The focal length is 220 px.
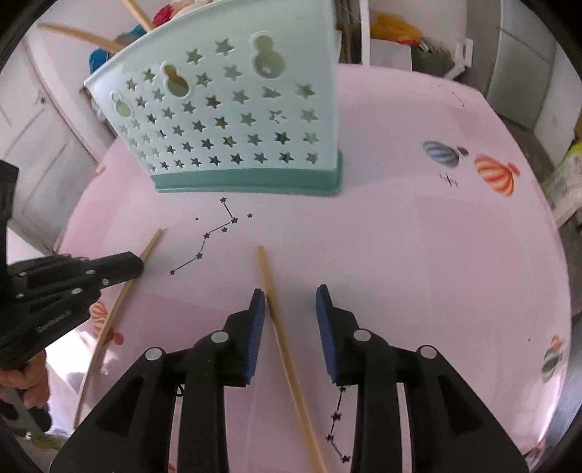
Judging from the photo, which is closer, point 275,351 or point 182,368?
point 182,368

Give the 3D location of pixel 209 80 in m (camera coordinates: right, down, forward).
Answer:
(-0.044, -0.089, 0.095)

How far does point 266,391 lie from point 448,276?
0.134 meters

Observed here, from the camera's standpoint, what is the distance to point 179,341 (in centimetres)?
12.6

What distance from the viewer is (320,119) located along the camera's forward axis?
4.42 inches

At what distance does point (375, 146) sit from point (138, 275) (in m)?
0.239

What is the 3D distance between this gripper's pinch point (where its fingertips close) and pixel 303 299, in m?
0.008

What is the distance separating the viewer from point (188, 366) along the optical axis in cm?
6.1

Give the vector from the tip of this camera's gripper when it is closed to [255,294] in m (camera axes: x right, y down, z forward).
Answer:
(-0.018, -0.008, -0.013)

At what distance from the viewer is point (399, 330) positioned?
0.365 feet

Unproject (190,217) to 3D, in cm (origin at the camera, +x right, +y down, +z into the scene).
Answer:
(-8.4, -2.0, 17.7)

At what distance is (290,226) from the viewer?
157 mm

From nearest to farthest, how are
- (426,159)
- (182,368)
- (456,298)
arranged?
(182,368) < (456,298) < (426,159)

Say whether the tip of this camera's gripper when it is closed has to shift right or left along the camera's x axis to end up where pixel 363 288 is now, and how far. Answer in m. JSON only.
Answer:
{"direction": "right", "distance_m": 0.044}

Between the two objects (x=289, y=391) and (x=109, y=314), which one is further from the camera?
(x=109, y=314)

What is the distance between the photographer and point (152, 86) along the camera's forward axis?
96 millimetres

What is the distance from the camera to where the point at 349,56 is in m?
1.073

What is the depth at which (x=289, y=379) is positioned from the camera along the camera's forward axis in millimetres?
107

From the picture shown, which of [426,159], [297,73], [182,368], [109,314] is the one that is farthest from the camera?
[426,159]

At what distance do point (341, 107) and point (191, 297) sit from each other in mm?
253

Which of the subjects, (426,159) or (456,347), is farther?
(426,159)

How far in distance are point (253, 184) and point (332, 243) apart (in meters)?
0.078

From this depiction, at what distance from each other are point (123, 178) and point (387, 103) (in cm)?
36.1

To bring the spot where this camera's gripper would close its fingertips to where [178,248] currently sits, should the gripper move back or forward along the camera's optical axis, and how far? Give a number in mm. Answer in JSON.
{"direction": "forward", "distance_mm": 34}

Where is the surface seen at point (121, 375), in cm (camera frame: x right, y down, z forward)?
(-13.1, 10.5, 11.4)

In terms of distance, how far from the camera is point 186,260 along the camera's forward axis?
0.156 meters

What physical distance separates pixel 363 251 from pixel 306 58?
0.386 feet
